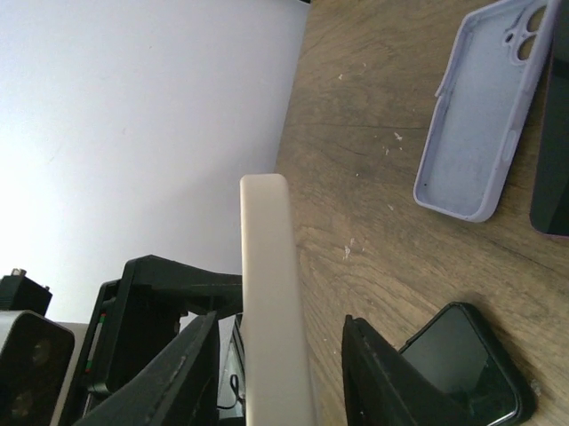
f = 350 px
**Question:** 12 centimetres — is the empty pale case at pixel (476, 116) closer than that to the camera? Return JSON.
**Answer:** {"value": false}

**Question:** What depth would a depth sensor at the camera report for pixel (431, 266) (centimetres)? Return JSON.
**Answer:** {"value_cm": 27.7}

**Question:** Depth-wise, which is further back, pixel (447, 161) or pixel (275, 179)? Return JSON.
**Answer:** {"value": "pixel (447, 161)"}

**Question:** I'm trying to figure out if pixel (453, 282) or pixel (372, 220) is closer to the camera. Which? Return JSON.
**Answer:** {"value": "pixel (453, 282)"}

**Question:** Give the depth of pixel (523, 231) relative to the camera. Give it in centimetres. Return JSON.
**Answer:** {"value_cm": 21.1}

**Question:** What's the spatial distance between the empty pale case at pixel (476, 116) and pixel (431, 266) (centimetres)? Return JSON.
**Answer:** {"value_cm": 11.9}

